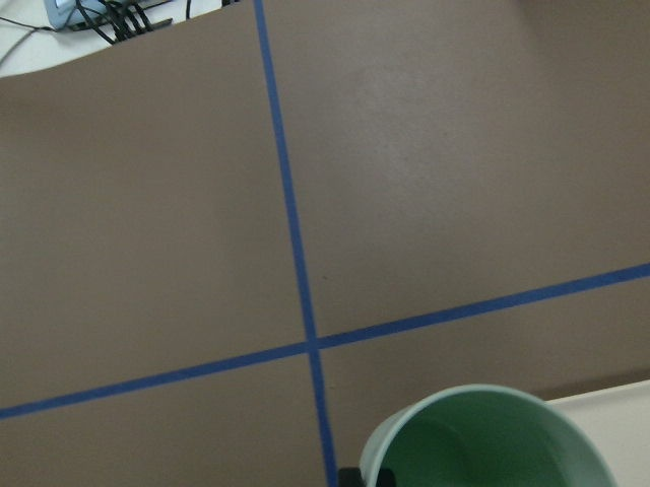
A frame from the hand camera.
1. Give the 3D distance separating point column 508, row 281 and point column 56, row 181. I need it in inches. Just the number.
18.8
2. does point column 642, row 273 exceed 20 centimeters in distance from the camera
Yes.
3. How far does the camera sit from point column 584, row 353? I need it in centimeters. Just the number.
36.1
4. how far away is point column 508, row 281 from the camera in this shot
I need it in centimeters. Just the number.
38.7
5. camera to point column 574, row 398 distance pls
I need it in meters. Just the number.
0.349
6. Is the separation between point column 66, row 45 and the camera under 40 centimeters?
No.
